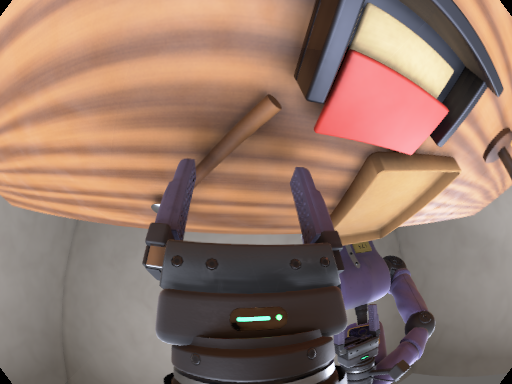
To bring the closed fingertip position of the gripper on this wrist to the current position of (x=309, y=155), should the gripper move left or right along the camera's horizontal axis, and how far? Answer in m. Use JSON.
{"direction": "right", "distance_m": 0.052}

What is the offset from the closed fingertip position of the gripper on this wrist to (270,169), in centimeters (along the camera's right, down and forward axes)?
(2.0, -0.5, 3.6)

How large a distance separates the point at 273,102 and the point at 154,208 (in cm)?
16.8

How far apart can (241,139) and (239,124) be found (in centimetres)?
1.0

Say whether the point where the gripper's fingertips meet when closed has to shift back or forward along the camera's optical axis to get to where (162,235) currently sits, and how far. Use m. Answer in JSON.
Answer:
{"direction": "back", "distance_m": 0.055}

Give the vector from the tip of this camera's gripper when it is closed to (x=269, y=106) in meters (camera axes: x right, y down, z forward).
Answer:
(0.015, -0.034, -0.031)

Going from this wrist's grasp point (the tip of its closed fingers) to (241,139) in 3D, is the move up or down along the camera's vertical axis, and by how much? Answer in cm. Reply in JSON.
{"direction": "up", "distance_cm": 2.0}

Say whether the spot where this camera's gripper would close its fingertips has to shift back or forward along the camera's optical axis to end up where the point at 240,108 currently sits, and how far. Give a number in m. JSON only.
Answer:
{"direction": "back", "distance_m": 0.019}

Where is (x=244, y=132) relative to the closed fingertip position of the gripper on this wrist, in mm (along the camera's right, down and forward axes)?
(0, -23, -16)

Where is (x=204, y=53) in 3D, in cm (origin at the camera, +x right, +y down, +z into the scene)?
(-2.7, -7.3, 7.7)

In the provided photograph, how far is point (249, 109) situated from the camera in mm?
111

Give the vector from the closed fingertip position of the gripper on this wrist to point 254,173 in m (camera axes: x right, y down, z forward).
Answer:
(0.006, -0.002, 0.040)

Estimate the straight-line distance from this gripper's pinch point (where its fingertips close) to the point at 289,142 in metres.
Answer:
0.041

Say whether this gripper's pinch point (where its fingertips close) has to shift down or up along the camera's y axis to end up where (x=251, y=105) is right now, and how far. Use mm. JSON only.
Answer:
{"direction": "up", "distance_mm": 40}

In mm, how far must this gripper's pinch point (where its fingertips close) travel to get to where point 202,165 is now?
37

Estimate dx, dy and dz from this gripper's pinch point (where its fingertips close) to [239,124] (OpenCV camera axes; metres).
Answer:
(-0.003, -0.028, -0.017)

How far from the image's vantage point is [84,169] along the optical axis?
0.141 meters

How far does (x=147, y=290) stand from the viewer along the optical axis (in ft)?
5.730

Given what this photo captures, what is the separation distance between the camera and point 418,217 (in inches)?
12.85
